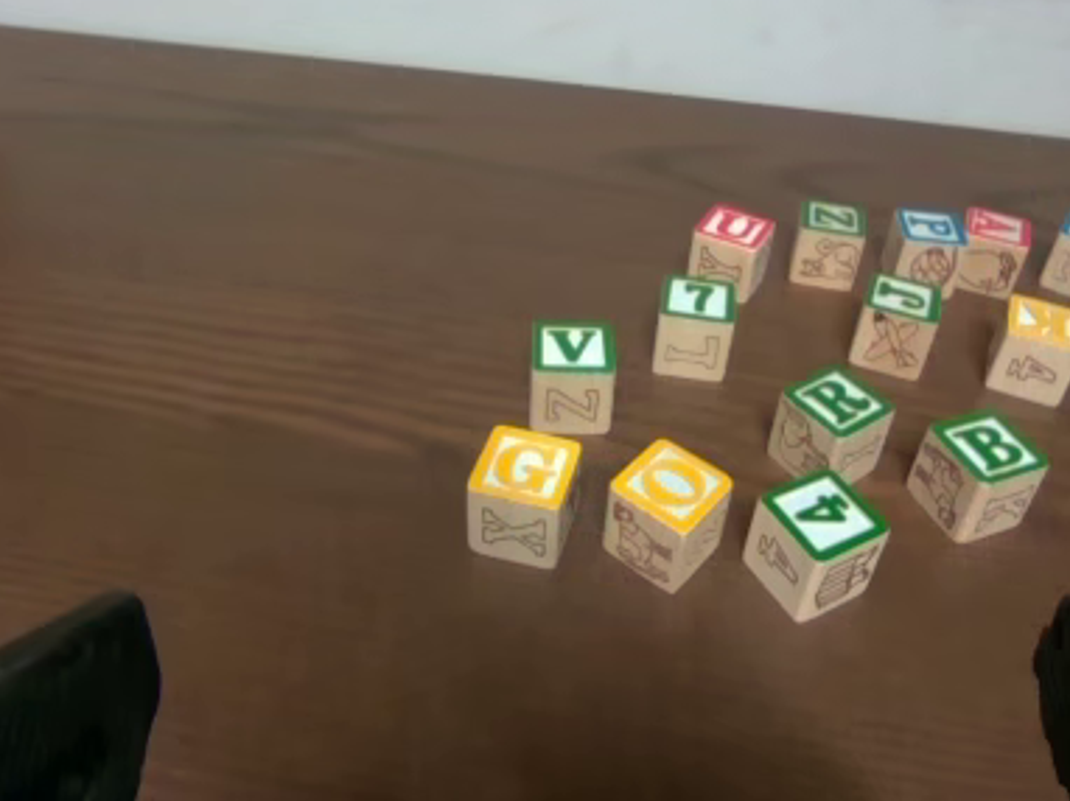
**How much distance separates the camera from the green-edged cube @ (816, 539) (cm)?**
27.2

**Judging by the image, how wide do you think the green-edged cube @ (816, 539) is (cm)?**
4.2

